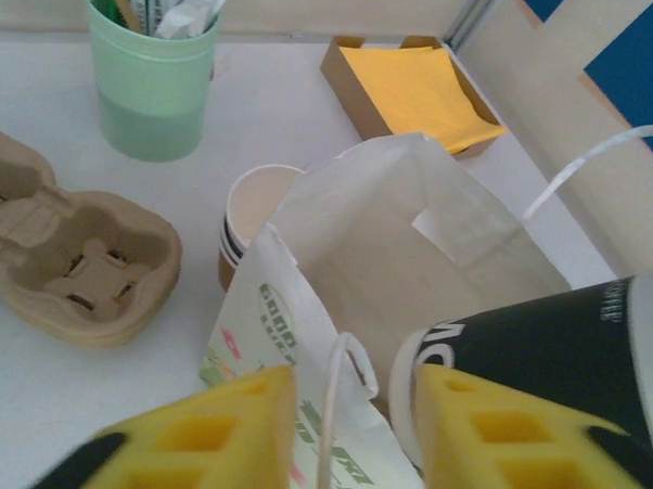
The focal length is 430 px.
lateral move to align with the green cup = left by 172 mm
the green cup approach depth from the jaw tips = 314 mm
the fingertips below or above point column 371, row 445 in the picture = above
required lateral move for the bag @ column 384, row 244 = right
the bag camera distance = 285 mm
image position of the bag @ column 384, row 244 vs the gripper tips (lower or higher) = higher
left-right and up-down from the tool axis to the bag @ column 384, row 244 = right by 22 mm / down by 61 mm
